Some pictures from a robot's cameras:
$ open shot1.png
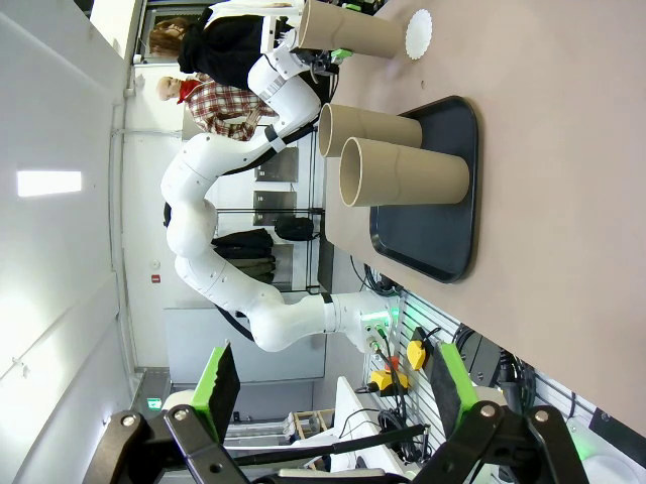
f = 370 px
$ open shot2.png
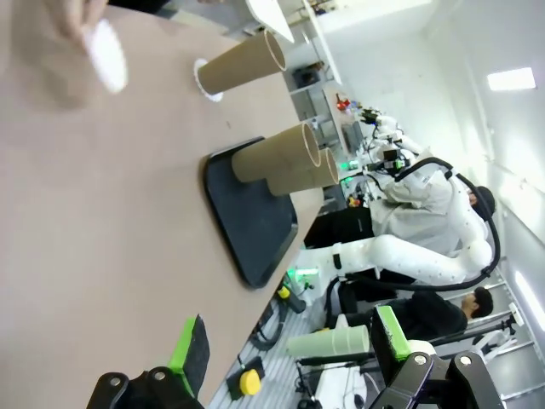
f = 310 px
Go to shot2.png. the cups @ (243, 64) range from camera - 0.5 m
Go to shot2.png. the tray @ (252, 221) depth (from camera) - 0.6 m
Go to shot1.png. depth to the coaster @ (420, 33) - 0.5 m
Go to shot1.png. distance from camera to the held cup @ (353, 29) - 0.5 m
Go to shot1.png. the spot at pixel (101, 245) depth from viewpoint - 3.4 m
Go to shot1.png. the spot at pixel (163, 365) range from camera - 4.4 m
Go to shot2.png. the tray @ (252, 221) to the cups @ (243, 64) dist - 0.3 m
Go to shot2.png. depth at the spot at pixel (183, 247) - 0.4 m
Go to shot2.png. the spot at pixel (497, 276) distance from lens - 3.4 m
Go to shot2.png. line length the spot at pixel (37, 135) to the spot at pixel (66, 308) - 0.2 m
